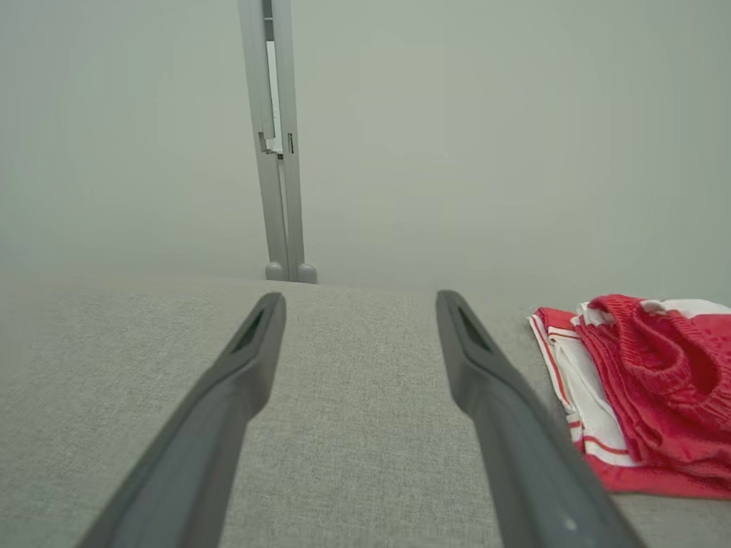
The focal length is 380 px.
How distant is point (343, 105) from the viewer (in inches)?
25.36

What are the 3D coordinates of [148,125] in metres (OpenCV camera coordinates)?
(-0.411, -0.282, 0.686)

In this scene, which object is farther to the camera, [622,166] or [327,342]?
[622,166]

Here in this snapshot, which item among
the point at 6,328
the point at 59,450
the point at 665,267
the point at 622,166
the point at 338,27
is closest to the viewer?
the point at 59,450

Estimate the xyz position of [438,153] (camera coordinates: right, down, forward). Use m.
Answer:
(0.128, -0.210, 0.667)

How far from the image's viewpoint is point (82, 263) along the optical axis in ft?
2.74

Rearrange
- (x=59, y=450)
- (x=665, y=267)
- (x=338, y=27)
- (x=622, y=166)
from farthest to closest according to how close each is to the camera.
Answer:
(x=665, y=267)
(x=622, y=166)
(x=338, y=27)
(x=59, y=450)

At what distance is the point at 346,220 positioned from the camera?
742 millimetres

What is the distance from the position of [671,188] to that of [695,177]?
1.53 inches

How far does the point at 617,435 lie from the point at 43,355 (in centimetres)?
46.6

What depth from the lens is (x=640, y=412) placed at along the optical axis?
248mm

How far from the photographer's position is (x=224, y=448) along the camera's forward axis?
0.222 feet

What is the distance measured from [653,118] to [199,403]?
30.94 inches

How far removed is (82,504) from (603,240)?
815 mm

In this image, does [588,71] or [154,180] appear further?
[154,180]

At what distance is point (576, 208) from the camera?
692 millimetres

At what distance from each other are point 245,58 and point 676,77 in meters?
0.69

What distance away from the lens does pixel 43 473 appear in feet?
0.73

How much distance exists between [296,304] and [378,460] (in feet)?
0.68

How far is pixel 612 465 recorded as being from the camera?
241 millimetres

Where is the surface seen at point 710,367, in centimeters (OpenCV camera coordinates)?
(21.8, 5.9, 24.1)

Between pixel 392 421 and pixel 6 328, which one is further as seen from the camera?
pixel 6 328

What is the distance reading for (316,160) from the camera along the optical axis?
69.3 cm
